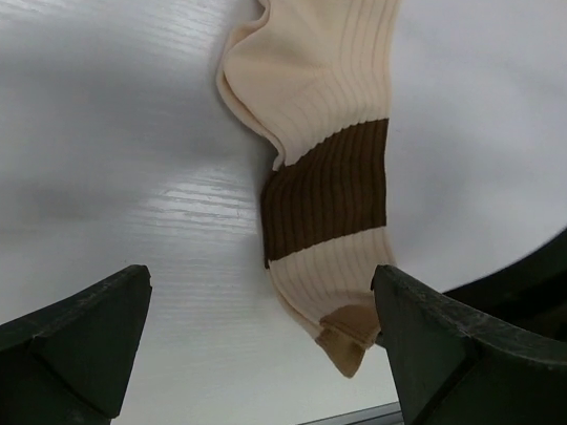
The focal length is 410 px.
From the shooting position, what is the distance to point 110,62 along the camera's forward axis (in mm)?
155

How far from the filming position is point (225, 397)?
24.4 cm

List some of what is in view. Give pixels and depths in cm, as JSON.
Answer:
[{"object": "cream sock", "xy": [321, 96], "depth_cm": 20.0}]

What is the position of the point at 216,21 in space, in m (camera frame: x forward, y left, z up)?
(0.169, 0.027, 0.078)

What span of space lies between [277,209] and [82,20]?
4.53 inches

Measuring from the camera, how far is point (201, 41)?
0.554 ft

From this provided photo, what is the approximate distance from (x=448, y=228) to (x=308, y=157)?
143 millimetres

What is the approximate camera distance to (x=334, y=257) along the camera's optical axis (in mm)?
223

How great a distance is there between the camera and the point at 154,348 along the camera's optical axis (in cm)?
20.8

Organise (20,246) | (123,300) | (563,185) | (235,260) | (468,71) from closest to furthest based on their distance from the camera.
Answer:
(123,300) → (20,246) → (235,260) → (468,71) → (563,185)

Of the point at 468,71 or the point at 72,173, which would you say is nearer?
the point at 72,173

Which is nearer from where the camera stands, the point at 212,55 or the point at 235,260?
the point at 212,55

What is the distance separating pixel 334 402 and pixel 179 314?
0.514 feet

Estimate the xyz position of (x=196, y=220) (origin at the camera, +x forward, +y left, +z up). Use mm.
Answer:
(195, 41, -4)

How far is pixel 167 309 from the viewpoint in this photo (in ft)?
0.668

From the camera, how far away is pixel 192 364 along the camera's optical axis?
223mm

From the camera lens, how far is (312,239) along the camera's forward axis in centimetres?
21.8

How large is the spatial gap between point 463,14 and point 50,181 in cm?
22.8
